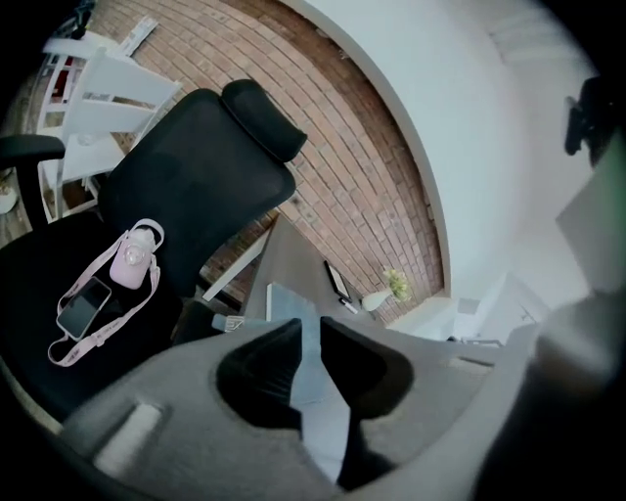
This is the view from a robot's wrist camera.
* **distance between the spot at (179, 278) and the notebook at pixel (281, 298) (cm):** 36
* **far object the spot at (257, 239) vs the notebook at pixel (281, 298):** spot at (257, 239)
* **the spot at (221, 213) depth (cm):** 39
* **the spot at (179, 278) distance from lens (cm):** 36
